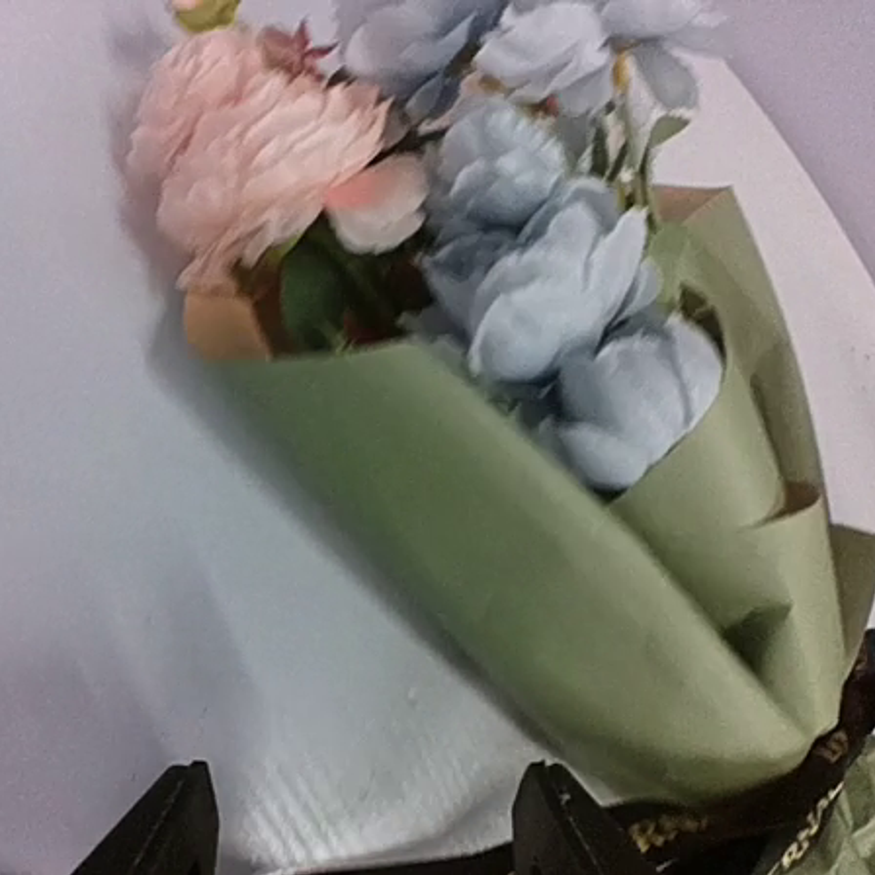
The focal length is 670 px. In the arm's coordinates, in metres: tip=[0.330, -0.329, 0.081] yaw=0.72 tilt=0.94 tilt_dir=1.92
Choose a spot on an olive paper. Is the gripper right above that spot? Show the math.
Olive paper: pixel (547, 586)
Going straight down, the gripper lands at: (245, 764)
Gap right in the picture ~ 0.052 m
Gap up in the picture ~ 0.041 m
Picture right, in the arm's axes = (cos(yaw), sin(yaw)) = (cos(0.72), sin(0.72)) = (0.752, 0.659)
Picture up, in the arm's axes = (-sin(yaw), cos(yaw)) = (-0.659, 0.752)
Move = gap right * picture right + gap up * picture up = 0.052 * (0.752, 0.659) + 0.041 * (-0.659, 0.752) = (0.012, 0.065) m
Target = tip + move = (0.330, -0.329) + (0.012, 0.065) = (0.342, -0.264) m
Distance to move = sqrt(0.012**2 + 0.065**2) = 0.066 m
Lined up (within 0.02 m)? 0.066 >= 0.02, so no
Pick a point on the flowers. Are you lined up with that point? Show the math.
Flowers: pixel (411, 196)
Going straight down, the gripper lands at: (245, 764)
Gap right in the picture ~ 0.017 m
Gap up in the picture ~ 0.137 m
Picture right, in the arm's axes = (cos(yaw), sin(yaw)) = (cos(0.72), sin(0.72)) = (0.752, 0.659)
Picture up, in the arm's axes = (-sin(yaw), cos(yaw)) = (-0.659, 0.752)
Move = gap right * picture right + gap up * picture up = 0.017 * (0.752, 0.659) + 0.137 * (-0.659, 0.752) = (-0.077, 0.114) m
Target = tip + move = (0.330, -0.329) + (-0.077, 0.114) = (0.253, -0.215) m
Distance to move = sqrt((-0.077)**2 + 0.114**2) = 0.138 m
Lined up (within 0.02 m)? 0.138 >= 0.02, so no
